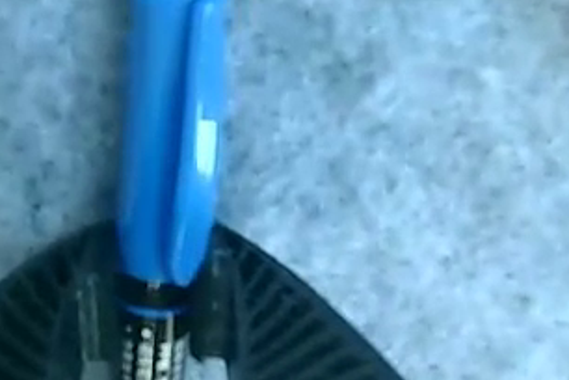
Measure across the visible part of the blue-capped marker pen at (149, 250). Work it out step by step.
Real size ≈ 1.2 cm
Edge pixels: (119, 248), (204, 254)
Size in the image = sqrt((204 - 119)^2 + (254 - 248)^2) = 85 px
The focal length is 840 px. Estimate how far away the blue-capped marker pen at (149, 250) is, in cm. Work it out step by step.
Depth = focal length * real size / size in the image = 840 * 1.2 / 85 = 11.9 cm
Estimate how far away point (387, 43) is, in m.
0.12
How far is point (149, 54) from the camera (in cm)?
11.3
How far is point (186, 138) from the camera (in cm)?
11.1
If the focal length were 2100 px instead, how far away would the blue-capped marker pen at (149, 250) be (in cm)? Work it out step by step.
Depth = focal length * real size / size in the image = 2100 * 1.2 / 85 = 29.6 cm
